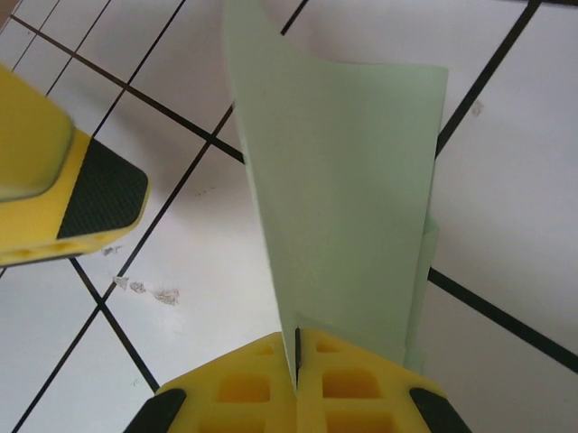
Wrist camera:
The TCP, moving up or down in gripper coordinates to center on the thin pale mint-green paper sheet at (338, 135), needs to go 1.6in up.
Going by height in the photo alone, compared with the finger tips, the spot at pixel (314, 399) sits lower.
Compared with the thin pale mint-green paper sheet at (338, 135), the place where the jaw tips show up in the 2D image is lower.
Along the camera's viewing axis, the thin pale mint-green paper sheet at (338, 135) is 5.4in out.
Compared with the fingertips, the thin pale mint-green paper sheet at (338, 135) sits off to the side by 0.7in right.
